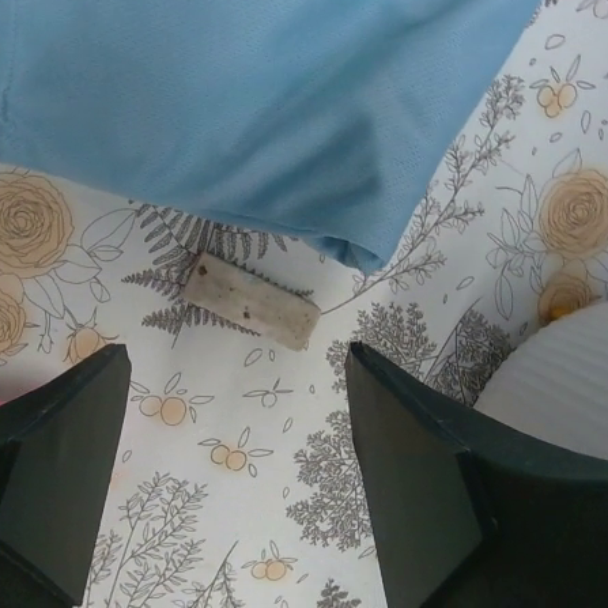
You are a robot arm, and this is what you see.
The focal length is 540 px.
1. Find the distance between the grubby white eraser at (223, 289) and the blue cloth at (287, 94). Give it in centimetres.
7.6cm
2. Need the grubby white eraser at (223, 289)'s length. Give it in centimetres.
5.4cm
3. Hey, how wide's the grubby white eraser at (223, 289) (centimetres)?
2.0cm
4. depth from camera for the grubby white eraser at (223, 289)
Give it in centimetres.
20.9cm
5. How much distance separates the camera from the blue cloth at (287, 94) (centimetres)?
19.0cm
